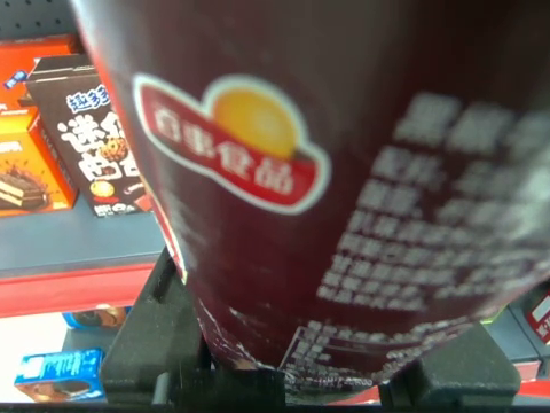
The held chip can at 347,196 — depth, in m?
about 0.034m
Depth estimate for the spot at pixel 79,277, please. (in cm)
about 33.0cm
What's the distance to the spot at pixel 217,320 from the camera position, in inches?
about 2.4in
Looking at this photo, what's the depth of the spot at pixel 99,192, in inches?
about 13.5in
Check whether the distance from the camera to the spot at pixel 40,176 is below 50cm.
yes
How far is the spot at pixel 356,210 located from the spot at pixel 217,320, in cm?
about 3.5cm
